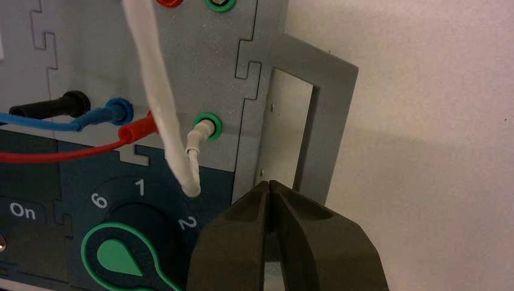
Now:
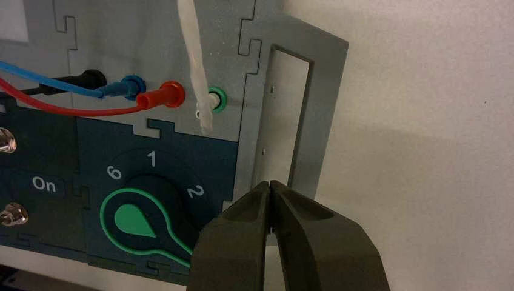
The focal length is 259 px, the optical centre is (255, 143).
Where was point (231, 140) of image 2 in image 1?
[227, 170]
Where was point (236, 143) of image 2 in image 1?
[232, 173]
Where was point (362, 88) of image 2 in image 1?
[369, 110]
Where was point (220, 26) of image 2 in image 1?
[216, 47]
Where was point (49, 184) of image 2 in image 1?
[28, 211]
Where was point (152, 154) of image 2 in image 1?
[140, 183]
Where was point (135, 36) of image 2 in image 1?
[121, 55]
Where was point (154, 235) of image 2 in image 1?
[141, 274]
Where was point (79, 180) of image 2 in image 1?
[61, 208]
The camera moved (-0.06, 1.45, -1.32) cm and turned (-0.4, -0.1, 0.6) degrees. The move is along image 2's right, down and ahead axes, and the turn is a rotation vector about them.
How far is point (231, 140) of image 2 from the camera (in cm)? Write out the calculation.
In image 1: (227, 170)
Lens distortion: small
With the camera's turn undone = (227, 170) rotated by (0.4, 0.1, -0.6) degrees = (228, 168)
Shift in y = 168 − 140 = 28 px
Pixels from centre = 168 − 143 = 25 px
Depth = (focal length × move down − pixels from centre × move ahead) ÷ shift = (259 × 1.45 − 25 × (-1.32)) ÷ 28 = (375.55 − (-33)) ÷ 28 = 408.55 ÷ 28 = 14.6 cm
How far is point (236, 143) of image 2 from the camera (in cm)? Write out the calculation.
In image 1: (232, 173)
Lens distortion: small
With the camera's turn undone = (232, 173) rotated by (0.4, 0.1, -0.6) degrees = (233, 171)
Shift in y = 171 − 143 = 28 px
Pixels from centre = 171 − 143 = 28 px
Depth = (focal length × move down − pixels from centre × move ahead) ÷ shift = (259 × 1.45 − 28 × (-1.32)) ÷ 28 = (375.55 − (-36.96)) ÷ 28 = 412.51 ÷ 28 = 14.7 cm
